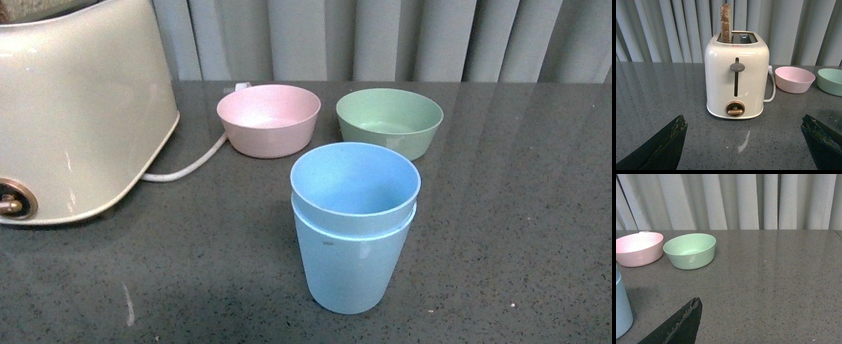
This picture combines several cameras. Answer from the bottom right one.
> If the hand keeps moving straight where it points, how far until the fingertips are level with the blue cups located at (616, 301)?
[A] 7 cm
[B] 5 cm
[C] 11 cm
[C] 11 cm
> To get the tool pointing straight at the blue cups located at (616, 301), which way do I go and by how much?
[A] 20 cm left, 10 cm up
[B] 20 cm right, 10 cm down
[C] 20 cm left, 10 cm down
[D] 20 cm right, 10 cm up
[C] 20 cm left, 10 cm down
